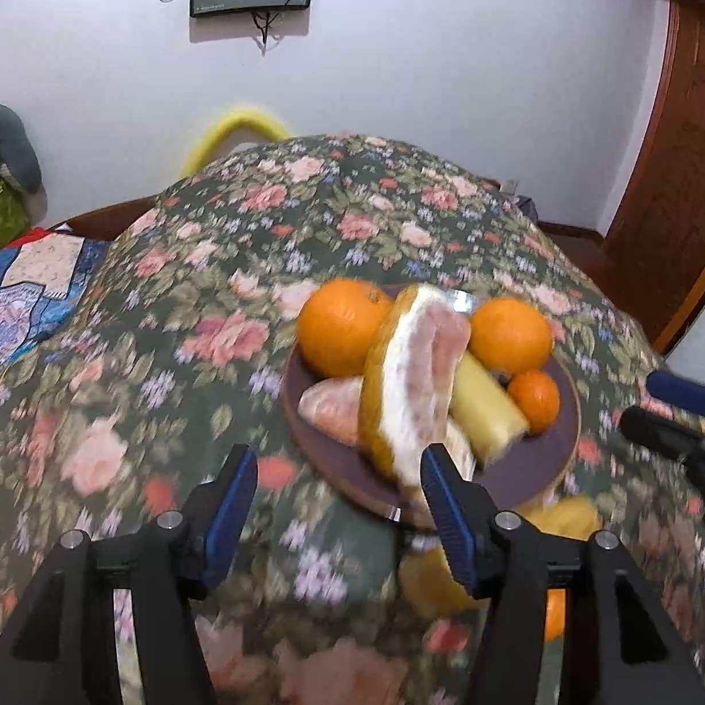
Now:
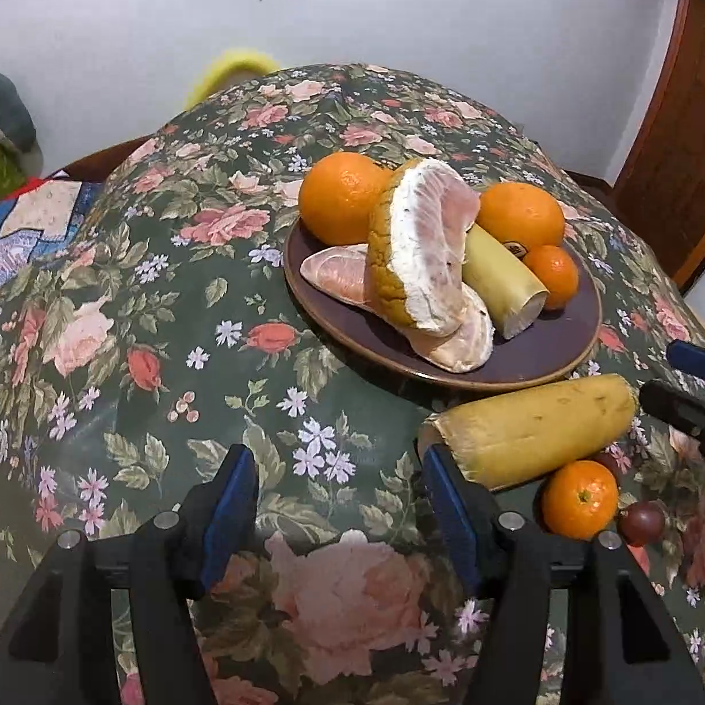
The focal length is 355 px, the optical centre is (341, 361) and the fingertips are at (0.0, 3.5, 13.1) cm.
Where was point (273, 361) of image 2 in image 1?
[276, 497]
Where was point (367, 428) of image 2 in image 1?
[357, 555]
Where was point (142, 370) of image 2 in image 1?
[159, 498]
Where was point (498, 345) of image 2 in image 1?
[478, 476]
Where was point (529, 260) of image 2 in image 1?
[513, 388]
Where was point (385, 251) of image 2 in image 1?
[377, 411]
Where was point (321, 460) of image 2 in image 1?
[319, 583]
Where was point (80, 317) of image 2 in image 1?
[94, 435]
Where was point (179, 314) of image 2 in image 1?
[189, 446]
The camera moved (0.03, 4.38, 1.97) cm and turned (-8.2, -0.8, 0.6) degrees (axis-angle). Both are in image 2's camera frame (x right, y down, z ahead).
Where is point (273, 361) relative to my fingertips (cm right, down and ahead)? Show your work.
In image 1: (276, 497)
Lens distortion: too large to triangulate
Estimated depth ≈ 15.5 cm
Right of the camera = (x - centre x) × depth / focal length = (273 - 341) × 15.5 / 355 = -3.0 cm
Down from the camera = (y - centre y) × depth / focal length = (361 - 361) × 15.5 / 355 = 0.0 cm
Offset = (right, down, depth) - fingertips = (-3.0, 0.0, 15.5) - (0.0, 3.5, 13.1) = (-3.0, -3.5, 2.4) cm
Between the fingers? no
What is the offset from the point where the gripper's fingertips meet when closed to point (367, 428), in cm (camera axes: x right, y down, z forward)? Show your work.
In image 1: (357, 555)
Lens distortion: too large to triangulate
Estimated depth ≈ 14.4 cm
Right of the camera = (x - centre x) × depth / focal length = (367 - 341) × 14.4 / 355 = 1.1 cm
Down from the camera = (y - centre y) × depth / focal length = (428 - 361) × 14.4 / 355 = 2.7 cm
Offset = (right, down, depth) - fingertips = (1.1, 2.7, 14.4) - (0.0, 3.5, 13.1) = (1.1, -0.8, 1.3) cm
Between the fingers? maybe
